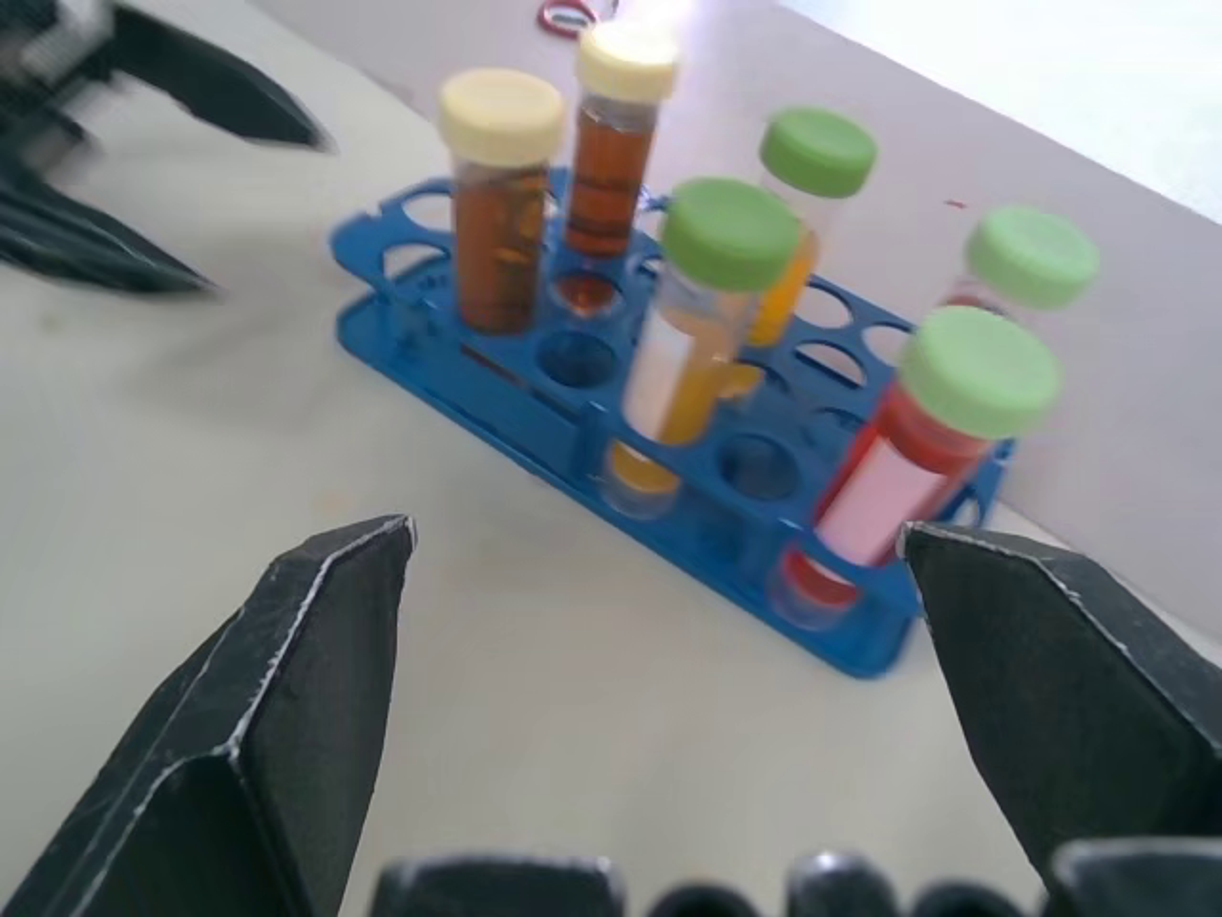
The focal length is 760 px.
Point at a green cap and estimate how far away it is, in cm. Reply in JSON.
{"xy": [732, 237], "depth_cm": 18.4}
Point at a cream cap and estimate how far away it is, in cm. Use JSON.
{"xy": [503, 115], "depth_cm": 20.1}
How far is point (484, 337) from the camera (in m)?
0.259
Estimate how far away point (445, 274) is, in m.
0.275
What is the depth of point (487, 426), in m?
0.281
